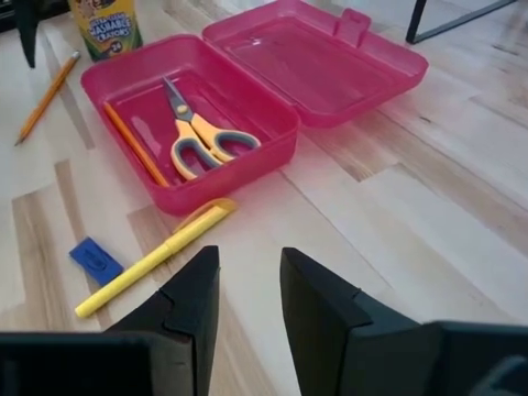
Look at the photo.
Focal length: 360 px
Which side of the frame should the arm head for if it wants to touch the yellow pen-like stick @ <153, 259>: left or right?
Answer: left
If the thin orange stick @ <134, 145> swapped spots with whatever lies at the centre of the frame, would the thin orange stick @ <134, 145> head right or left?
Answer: right
